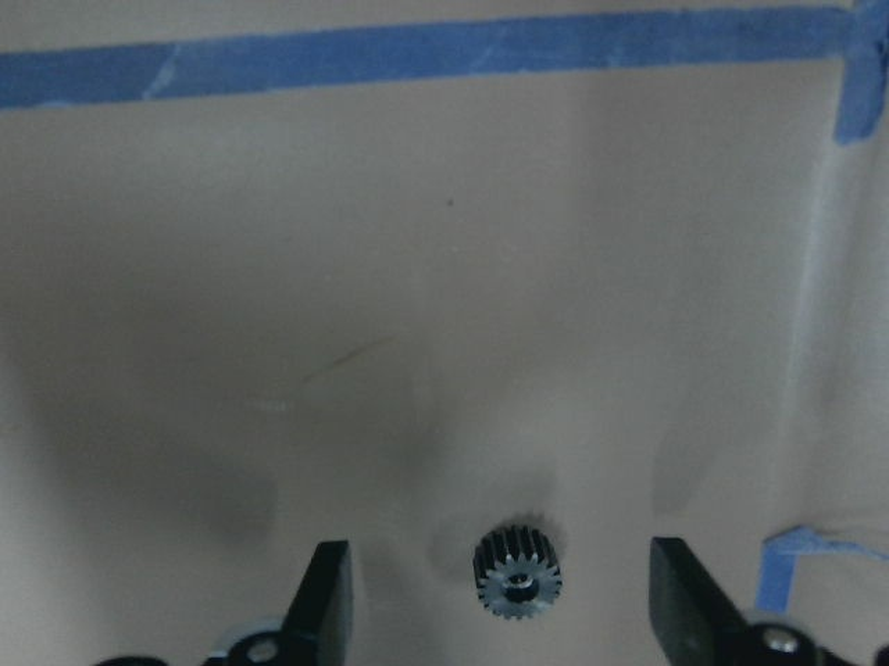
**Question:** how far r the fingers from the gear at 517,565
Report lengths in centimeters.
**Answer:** Around 0.5 cm

